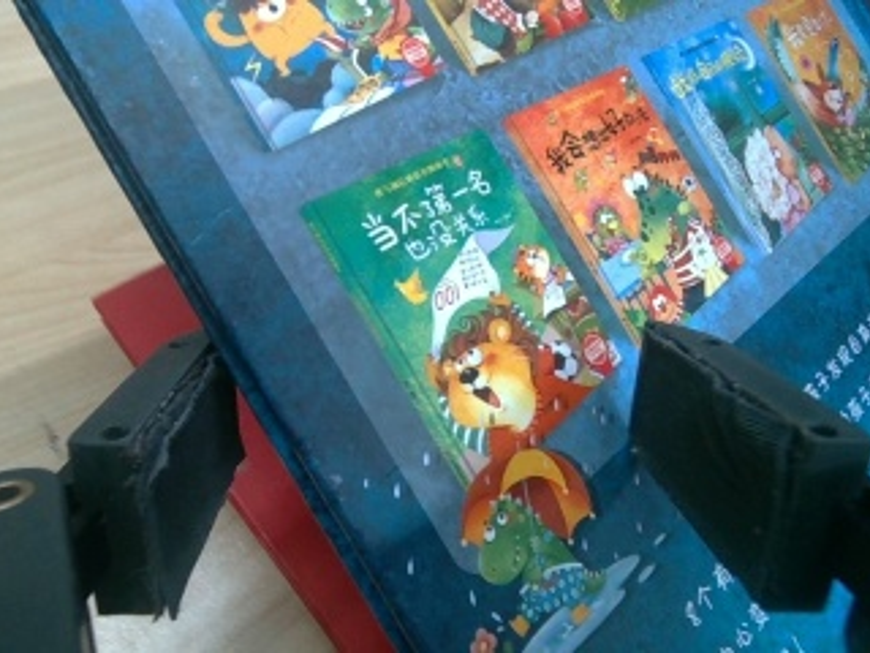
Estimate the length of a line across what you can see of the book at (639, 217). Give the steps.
True span ~ 5.1 cm
Edge pixels: (566, 91), (695, 312)
Apparent span = sqrt((695 - 566)**2 + (312 - 91)**2) = 256 px
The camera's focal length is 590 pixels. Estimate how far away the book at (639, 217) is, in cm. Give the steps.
Depth = focal length * true span / apparent span = 590 * 5.1 / 256 = 11.8 cm
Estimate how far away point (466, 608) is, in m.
0.083
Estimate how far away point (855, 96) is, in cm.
17.0
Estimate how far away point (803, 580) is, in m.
0.070
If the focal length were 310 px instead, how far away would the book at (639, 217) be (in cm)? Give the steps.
Depth = focal length * true span / apparent span = 310 * 5.1 / 256 = 6.2 cm
